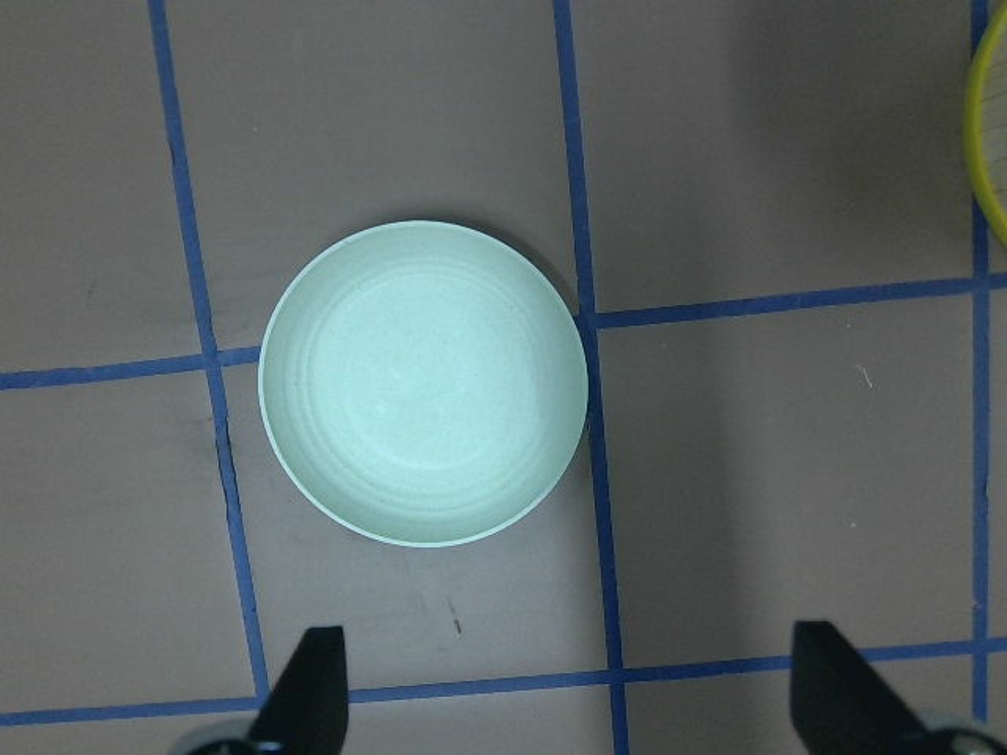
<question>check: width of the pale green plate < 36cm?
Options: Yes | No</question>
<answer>Yes</answer>
